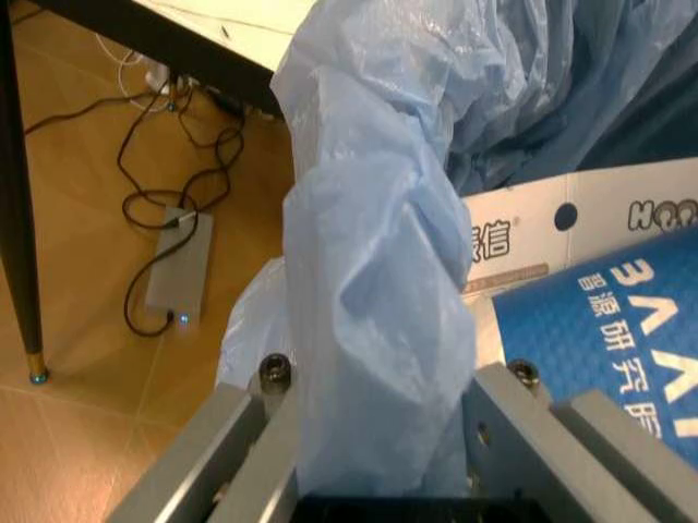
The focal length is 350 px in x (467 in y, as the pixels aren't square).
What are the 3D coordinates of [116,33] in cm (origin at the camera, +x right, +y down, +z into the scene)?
(-18.9, -14.1, 29.0)

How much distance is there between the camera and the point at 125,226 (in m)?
1.01

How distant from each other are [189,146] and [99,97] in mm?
299

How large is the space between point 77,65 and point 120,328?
29.77 inches

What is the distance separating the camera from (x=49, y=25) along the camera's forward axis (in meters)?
1.20

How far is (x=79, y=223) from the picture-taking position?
3.157 feet

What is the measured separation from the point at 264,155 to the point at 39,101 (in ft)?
2.23

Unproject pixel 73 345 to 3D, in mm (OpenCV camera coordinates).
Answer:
(-646, 147, 836)

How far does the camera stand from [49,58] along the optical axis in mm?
1150

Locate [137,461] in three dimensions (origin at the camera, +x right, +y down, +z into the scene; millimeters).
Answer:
(-466, 332, 790)

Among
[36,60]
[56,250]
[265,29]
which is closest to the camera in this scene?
[265,29]

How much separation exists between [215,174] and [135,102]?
32.9 cm

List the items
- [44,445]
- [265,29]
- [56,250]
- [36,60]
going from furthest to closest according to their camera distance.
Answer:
[36,60] → [56,250] → [44,445] → [265,29]

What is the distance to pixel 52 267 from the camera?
2.926 feet

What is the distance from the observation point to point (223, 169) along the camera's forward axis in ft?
4.03

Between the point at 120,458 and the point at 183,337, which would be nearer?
the point at 120,458

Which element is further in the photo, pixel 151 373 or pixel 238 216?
pixel 238 216

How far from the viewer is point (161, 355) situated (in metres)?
0.90

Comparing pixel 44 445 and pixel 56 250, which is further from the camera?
pixel 56 250

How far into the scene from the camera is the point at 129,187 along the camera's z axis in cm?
106.2

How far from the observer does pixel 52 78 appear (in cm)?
112.2

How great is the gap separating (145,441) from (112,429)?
0.238ft

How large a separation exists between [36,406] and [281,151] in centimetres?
92.1
